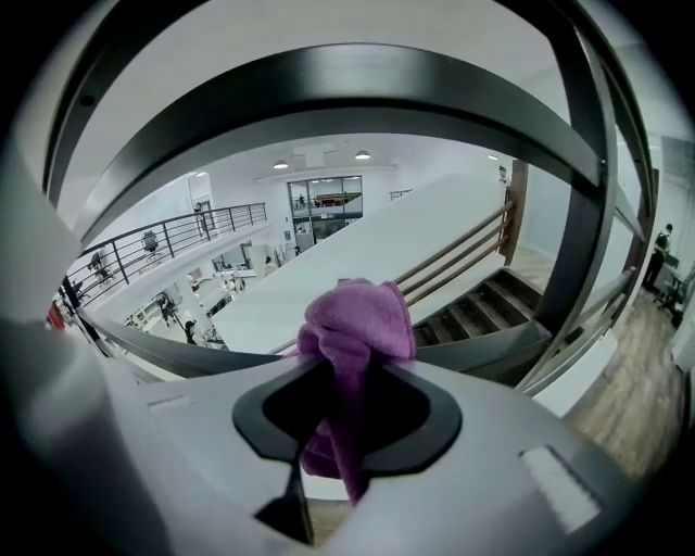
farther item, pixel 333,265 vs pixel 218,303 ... Pixel 218,303.
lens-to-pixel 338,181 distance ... 6.97 m.
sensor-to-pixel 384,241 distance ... 1.58 m.
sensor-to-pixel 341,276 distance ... 1.74 m.
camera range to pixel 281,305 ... 1.92 m.
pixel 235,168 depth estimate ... 4.55 m.
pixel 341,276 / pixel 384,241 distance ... 0.58 m.
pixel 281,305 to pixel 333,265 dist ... 0.87 m.
